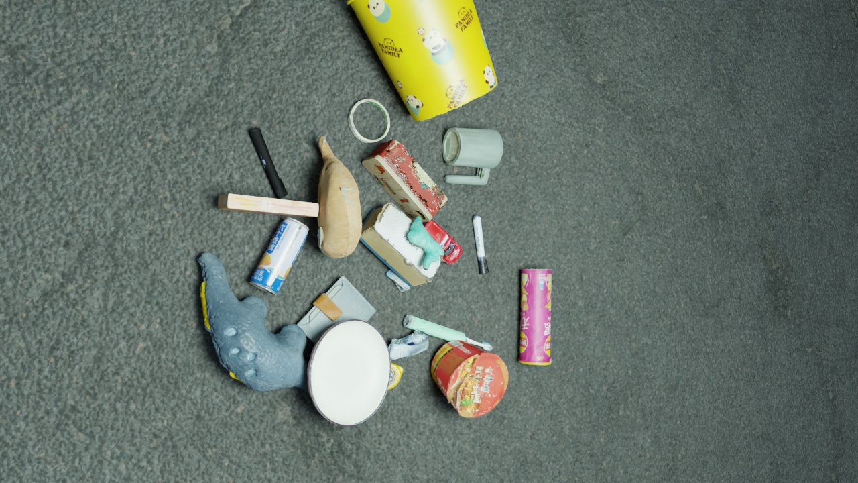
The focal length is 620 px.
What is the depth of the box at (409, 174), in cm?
121.3
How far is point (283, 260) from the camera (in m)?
1.076
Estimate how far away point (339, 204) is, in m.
1.071
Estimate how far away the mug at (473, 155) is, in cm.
130.3
